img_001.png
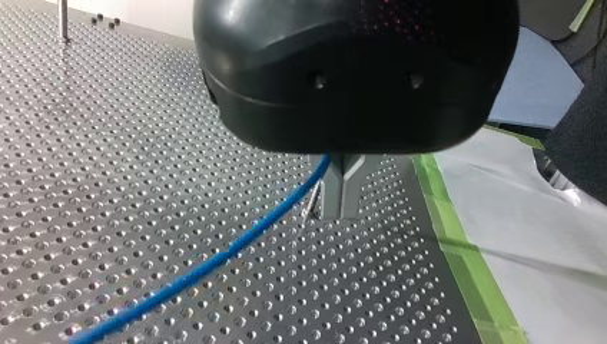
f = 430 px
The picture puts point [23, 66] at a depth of 56.2 cm.
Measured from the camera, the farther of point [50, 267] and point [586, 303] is point [586, 303].
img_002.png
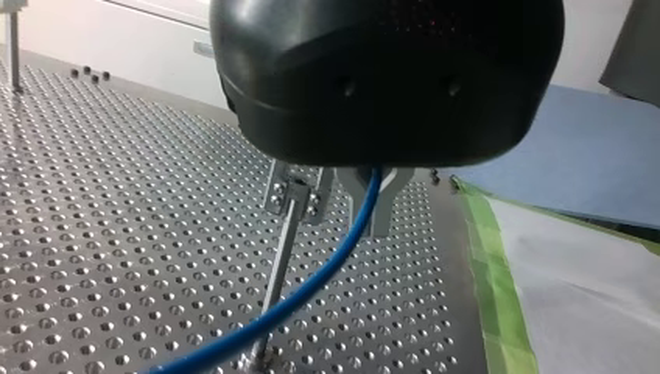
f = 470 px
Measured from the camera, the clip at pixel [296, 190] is 23.9 cm away.
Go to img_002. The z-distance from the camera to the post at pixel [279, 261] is 26.0 cm.
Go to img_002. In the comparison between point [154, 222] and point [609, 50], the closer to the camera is point [154, 222].
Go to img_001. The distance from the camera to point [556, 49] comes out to 120.8 cm.
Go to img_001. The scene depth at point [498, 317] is 42.1 cm.
